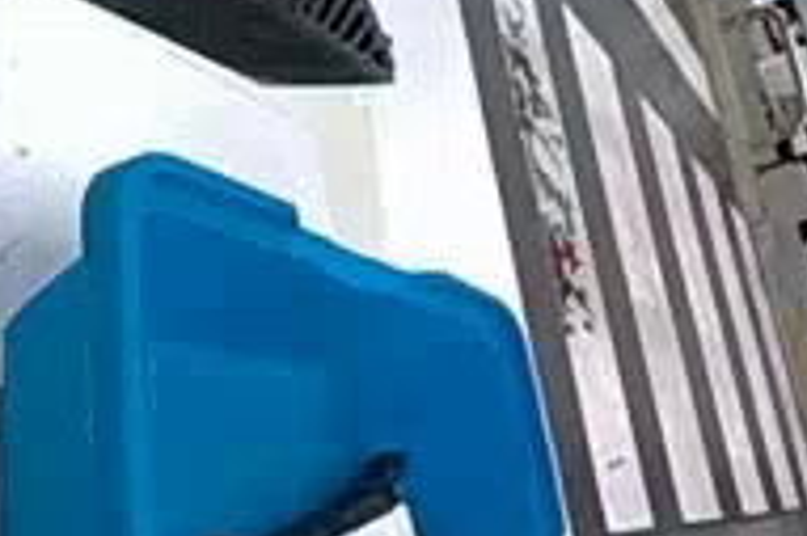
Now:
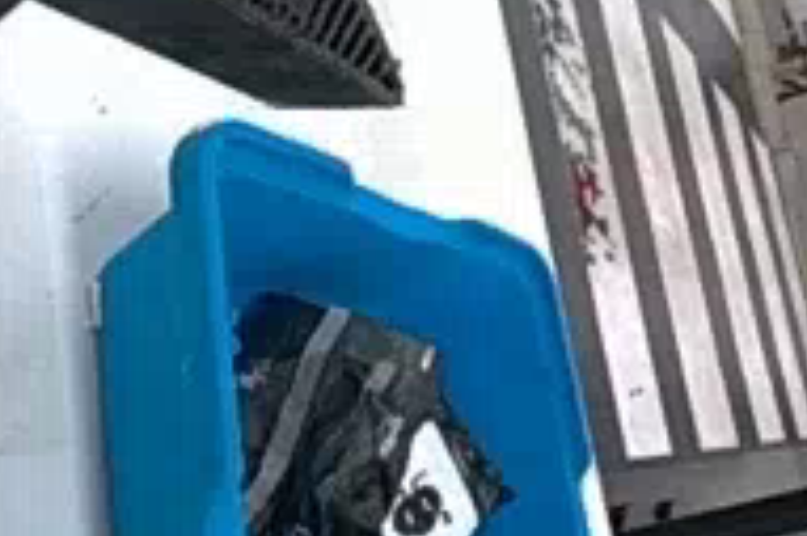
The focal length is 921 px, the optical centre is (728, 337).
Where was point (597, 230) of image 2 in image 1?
[576, 299]
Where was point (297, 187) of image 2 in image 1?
[236, 231]
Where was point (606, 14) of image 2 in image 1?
[585, 93]
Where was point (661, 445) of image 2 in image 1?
[643, 518]
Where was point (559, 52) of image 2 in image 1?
[538, 127]
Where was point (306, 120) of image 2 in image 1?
[257, 169]
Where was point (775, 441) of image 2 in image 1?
[759, 512]
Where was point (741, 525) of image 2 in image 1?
out of view
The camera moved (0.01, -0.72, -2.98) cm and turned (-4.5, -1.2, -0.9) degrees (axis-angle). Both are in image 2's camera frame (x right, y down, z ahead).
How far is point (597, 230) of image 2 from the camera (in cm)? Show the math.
Match in image 1: (576, 299)
Lens distortion: small
With the camera's turn undone = (576, 299) rotated by (4.5, 1.2, 0.9) degrees = (596, 224)
Parallax in y = 224 - 230 = -6 px, too small to triangulate
Estimated depth ≈ 295.8 cm
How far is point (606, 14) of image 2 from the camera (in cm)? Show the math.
Match in image 1: (585, 93)
Lens distortion: small
With the camera's turn undone = (585, 93) rotated by (4.5, 1.2, 0.9) degrees = (606, 13)
Parallax in y = 13 - 14 = -1 px, too small to triangulate
Estimated depth ≈ 361.7 cm
